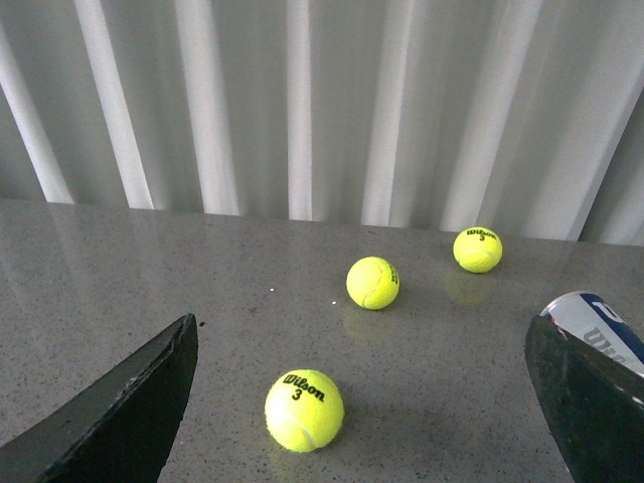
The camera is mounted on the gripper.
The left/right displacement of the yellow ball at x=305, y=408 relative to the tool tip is 0.9 in to the left.
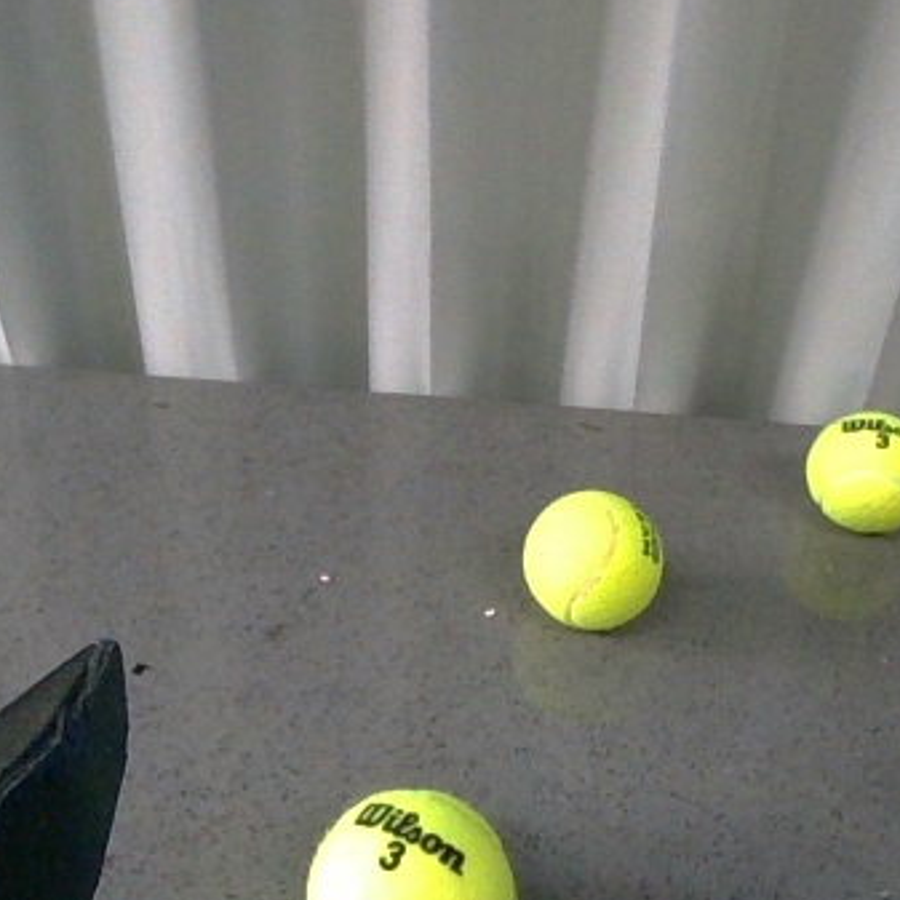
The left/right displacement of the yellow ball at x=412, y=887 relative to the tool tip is 0.9 in to the left.
